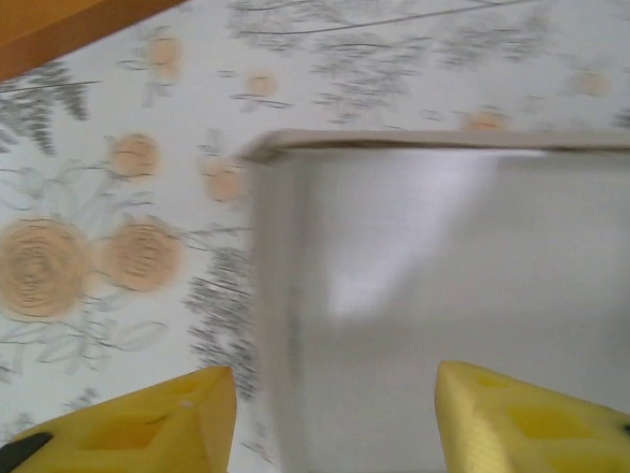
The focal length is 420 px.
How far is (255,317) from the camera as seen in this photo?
0.534 feet

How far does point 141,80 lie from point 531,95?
15.7 centimetres

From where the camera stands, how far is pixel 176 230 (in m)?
0.166

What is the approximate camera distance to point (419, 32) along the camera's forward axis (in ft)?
0.544

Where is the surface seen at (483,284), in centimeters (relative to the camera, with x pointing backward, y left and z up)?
(-15.9, -6.5, -1.8)

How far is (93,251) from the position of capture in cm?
16.7

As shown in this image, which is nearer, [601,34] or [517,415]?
[517,415]

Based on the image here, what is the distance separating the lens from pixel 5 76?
0.169 meters

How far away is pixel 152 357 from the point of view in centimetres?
16.4

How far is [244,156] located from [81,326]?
9.2 cm

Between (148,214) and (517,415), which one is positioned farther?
(148,214)

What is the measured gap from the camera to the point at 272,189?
0.165m

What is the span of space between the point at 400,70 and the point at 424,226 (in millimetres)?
63

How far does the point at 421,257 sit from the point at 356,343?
1.63 inches

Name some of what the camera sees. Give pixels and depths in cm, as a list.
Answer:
- orange board [56, 16]: 15.4 cm

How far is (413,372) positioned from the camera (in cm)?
15.9

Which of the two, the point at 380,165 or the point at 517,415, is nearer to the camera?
the point at 517,415

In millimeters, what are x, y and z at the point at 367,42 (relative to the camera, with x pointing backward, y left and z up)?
(-166, -21, 78)
